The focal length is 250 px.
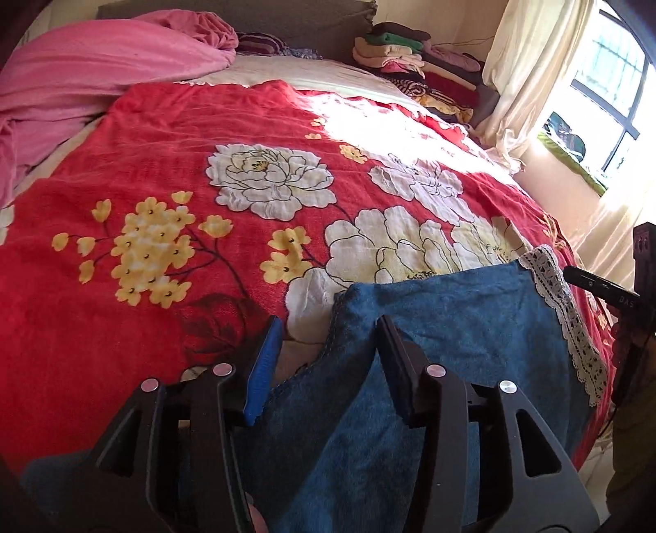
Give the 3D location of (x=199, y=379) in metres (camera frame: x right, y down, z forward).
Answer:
(-0.041, 0.038, 0.067)

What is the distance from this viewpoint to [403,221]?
0.700 feet

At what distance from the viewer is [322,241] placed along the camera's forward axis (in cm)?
17.2

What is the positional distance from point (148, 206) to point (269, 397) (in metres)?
0.155

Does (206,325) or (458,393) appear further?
(206,325)

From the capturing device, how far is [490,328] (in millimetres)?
147

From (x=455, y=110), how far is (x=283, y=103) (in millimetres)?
1627

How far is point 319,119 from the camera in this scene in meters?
0.336

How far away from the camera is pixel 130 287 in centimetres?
11.7

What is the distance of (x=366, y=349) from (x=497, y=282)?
150 millimetres

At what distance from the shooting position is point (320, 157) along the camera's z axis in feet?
0.774

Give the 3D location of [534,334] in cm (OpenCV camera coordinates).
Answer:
(17.6, 6.2, 15.4)

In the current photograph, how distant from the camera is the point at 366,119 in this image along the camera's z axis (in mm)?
394

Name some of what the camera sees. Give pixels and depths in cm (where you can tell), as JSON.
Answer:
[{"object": "blue denim pants", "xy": [463, 323], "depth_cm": 14.7}, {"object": "red floral blanket", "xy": [163, 163], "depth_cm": 17.3}, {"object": "window", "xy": [606, 94]}]

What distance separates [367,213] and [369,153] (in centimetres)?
11.9

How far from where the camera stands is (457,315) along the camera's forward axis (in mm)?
151

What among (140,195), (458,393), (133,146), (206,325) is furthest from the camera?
(133,146)
